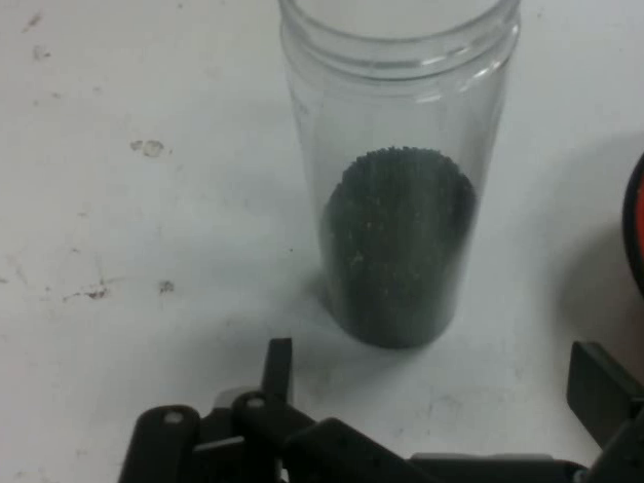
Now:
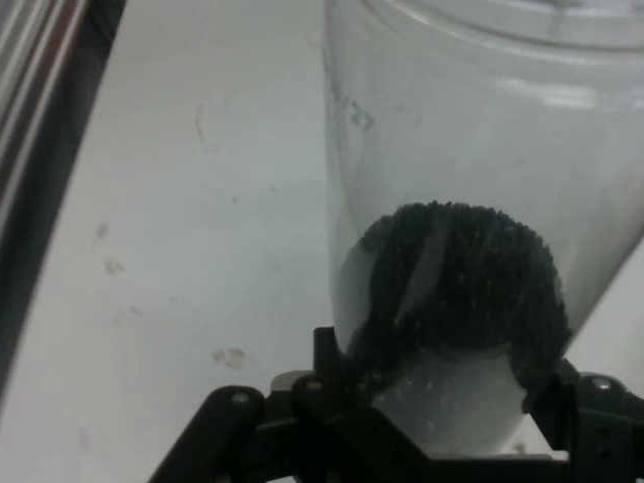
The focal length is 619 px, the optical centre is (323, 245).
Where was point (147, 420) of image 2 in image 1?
[52, 196]
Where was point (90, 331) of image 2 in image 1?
[5, 110]
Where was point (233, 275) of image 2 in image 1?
[166, 76]
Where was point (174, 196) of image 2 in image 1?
out of view
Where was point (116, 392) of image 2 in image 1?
[23, 168]
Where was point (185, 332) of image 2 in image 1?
[106, 121]
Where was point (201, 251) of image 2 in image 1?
[136, 49]
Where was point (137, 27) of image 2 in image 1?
out of view
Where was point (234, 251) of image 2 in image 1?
[171, 53]
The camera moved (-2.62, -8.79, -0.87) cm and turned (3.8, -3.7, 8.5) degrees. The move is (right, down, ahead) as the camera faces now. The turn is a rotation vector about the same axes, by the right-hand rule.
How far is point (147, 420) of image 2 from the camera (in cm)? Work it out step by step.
In image 1: (52, 196)
Lens distortion: small
Without the rotation = (52, 196) rotated by (-3.8, 3.7, -8.5) degrees = (97, 274)
Disparity in y = 274 - 420 = -146 px
Pixels from centre = 274 - 245 = 29 px
Depth = (focal length * move down - pixels from centre * move ahead) / disparity = (619 * (-8.79) - 29 * (-0.87)) / (-146) = (-5441.01 - (-25.23)) / (-146) = -5415.78 / (-146) = 37.1 cm
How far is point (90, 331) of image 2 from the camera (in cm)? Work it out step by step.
In image 1: (5, 110)
Lens distortion: small
Without the rotation = (5, 110) rotated by (-3.8, 3.7, -8.5) degrees = (44, 199)
Disparity in y = 199 - 331 = -132 px
Pixels from centre = 199 - 245 = -46 px
Depth = (focal length * move down - pixels from centre * move ahead) / disparity = (619 * (-8.79) - (-46) * (-0.87)) / (-132) = (-5441.01 - 40.02) / (-132) = -5481.03 / (-132) = 41.5 cm
